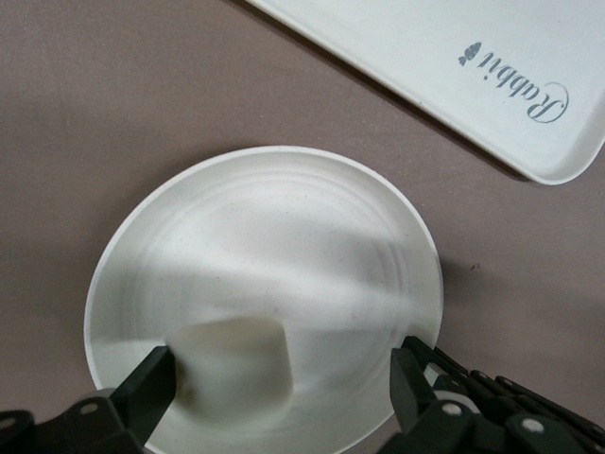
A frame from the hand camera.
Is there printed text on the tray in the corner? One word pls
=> Yes
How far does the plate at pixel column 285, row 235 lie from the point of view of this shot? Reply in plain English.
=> Maybe 208 mm.
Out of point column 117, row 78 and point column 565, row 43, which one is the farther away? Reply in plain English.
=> Point column 565, row 43 is further away.
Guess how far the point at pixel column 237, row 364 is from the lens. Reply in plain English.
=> Roughly 158 mm from the viewpoint.
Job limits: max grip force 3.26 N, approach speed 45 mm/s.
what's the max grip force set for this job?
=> The max grip force is 3.26 N.
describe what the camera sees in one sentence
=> Black gripper fingers are over a round off-white plate with a blurry pale block-like object on it, and a white tray printed with "Rabbit" or similar lettering sits at the upper right on a brownish surface.
